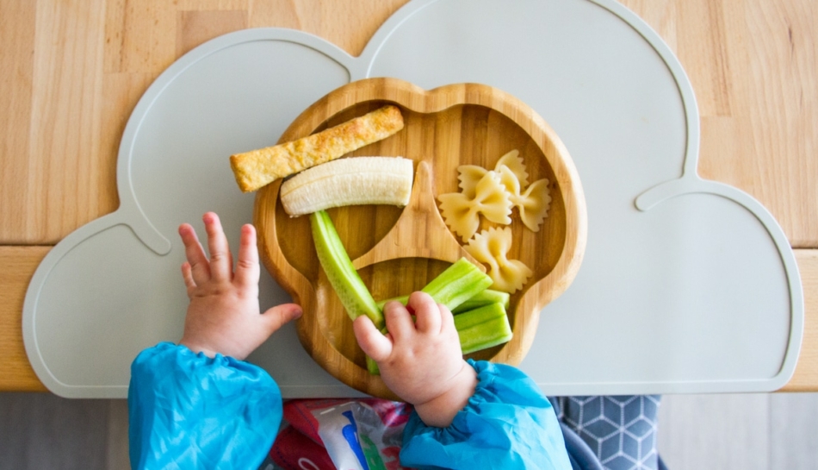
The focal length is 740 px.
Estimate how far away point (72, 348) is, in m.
0.452
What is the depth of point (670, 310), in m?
0.457
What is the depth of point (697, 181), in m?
0.465
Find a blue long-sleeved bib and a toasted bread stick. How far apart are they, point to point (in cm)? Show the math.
Blue long-sleeved bib: at (252, 418), depth ≈ 41.1 cm
Toasted bread stick: at (312, 148), depth ≈ 42.4 cm
Offset in the image plane ≈ 15.4 cm
Depth offset = 42.4 - 41.1 = 1.3 cm
Distance = sqrt(offset in the image plane^2 + depth offset^2) = sqrt(15.4^2 + 1.3^2) = 15.5 cm
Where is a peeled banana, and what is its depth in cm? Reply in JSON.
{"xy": [349, 184], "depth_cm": 42.0}
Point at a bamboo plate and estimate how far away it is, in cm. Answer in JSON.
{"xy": [419, 223], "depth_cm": 42.9}
